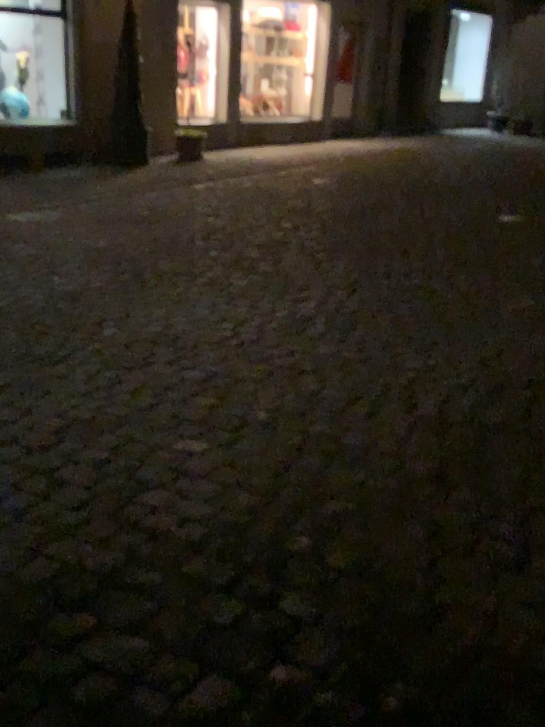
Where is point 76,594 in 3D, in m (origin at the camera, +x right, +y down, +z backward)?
(-0.55, 0.64, -2.24)

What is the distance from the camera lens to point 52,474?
9.62 feet

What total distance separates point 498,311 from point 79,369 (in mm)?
2443

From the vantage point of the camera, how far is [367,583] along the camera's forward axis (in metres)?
2.27

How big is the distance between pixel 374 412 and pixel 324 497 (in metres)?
0.75

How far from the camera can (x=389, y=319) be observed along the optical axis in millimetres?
4706

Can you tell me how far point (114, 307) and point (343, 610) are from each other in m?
3.19

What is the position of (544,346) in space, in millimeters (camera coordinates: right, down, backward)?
(1382, -85, -4181)

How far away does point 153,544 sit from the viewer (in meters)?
2.48

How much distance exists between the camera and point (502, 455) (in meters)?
3.01

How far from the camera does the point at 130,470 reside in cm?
296

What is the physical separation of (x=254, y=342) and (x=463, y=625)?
2.43 meters

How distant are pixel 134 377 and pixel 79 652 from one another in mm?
1957

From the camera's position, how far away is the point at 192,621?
2.11 meters

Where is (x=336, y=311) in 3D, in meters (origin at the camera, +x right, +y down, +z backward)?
(0.38, -0.31, -4.84)

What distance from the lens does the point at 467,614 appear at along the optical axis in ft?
6.93

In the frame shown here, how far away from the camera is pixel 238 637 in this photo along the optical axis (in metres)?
2.06
